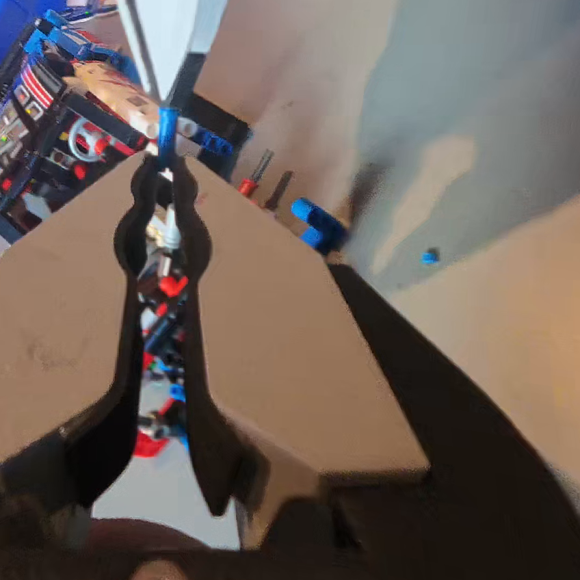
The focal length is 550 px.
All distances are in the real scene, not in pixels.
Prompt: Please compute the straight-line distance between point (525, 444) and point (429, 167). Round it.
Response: About 14 cm.

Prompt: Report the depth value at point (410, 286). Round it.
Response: About 20 cm.

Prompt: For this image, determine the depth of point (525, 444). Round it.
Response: About 8 cm.

